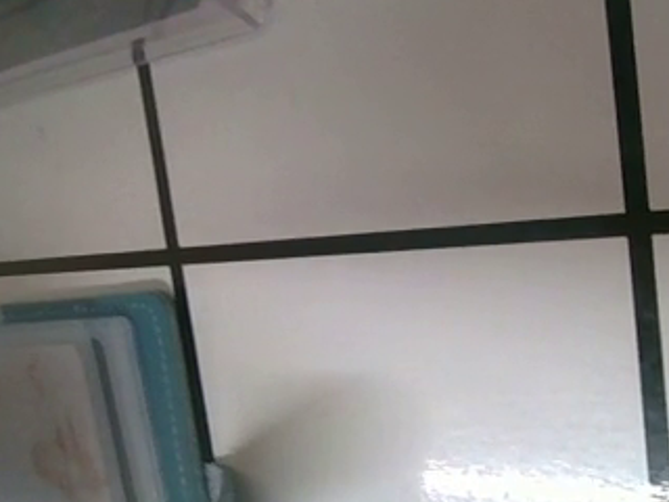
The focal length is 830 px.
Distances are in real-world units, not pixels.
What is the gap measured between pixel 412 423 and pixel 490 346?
2.4 centimetres

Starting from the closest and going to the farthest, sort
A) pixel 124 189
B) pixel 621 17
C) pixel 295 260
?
pixel 621 17
pixel 295 260
pixel 124 189

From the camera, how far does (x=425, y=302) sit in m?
0.155

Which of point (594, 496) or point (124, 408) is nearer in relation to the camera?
point (594, 496)

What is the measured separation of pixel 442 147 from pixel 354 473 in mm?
70

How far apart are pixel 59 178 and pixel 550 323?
0.399 ft

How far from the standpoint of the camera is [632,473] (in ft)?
0.462

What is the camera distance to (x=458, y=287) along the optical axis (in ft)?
0.497

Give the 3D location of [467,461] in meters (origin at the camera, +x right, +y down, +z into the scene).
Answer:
(0.025, 0.040, 0.157)

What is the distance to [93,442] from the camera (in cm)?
19.5

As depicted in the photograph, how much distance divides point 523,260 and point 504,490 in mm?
44

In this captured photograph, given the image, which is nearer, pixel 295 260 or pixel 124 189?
pixel 295 260

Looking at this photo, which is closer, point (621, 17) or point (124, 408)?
point (621, 17)

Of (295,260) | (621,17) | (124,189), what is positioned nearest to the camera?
(621,17)

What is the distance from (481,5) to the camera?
140mm

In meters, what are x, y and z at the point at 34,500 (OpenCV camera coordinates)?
(-0.077, 0.064, 0.210)

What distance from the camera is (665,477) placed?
0.138m

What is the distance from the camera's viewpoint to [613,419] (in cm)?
14.1

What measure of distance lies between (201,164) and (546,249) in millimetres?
76

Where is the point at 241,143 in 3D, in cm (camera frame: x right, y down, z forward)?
(-1.9, -2.2, 17.0)

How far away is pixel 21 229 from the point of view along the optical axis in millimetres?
209

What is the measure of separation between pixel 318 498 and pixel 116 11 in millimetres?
109

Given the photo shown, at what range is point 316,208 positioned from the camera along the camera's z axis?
16.4cm
